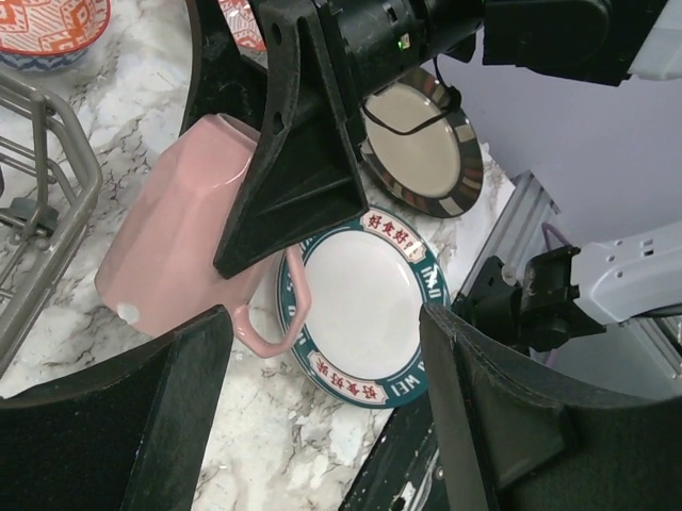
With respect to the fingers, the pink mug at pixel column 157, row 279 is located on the left.
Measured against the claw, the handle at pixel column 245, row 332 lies left.
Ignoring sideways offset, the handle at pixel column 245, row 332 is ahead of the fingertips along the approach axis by 3.8 centimeters.
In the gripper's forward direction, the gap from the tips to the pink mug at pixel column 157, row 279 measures 4.4 centimeters.
